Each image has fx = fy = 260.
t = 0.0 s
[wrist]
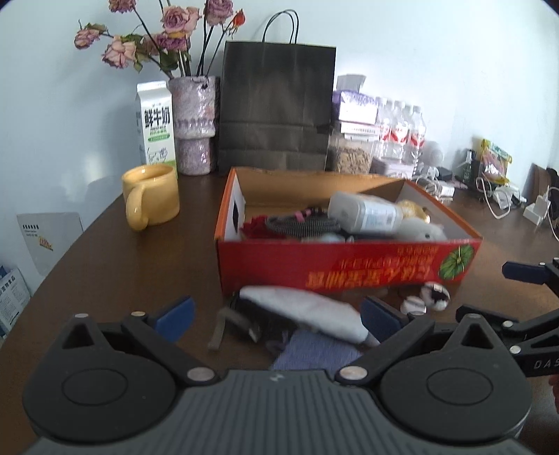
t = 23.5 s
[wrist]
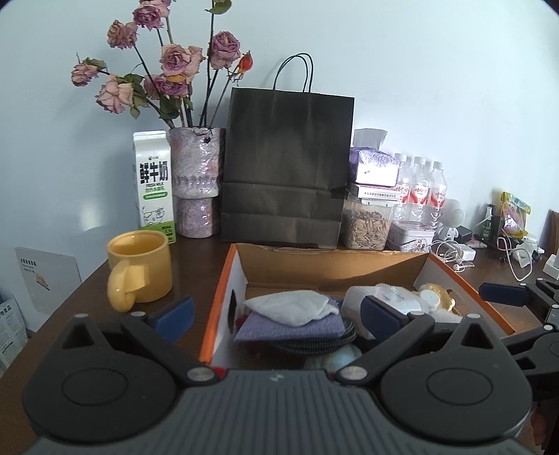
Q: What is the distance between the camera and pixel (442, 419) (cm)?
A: 3.7 centimeters
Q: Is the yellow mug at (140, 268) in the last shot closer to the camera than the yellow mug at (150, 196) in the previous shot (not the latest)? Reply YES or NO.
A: YES
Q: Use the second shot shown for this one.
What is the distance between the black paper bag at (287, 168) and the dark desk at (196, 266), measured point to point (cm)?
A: 26.2 centimeters
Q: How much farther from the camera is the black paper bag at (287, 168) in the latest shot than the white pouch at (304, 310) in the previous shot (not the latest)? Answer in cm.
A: 31.6 centimeters
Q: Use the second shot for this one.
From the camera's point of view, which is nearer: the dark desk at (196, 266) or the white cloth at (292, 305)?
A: the white cloth
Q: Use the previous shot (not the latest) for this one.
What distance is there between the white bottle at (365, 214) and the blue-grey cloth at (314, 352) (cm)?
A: 17.4 centimeters
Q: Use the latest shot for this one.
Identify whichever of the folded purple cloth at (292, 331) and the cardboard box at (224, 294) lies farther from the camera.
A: the cardboard box
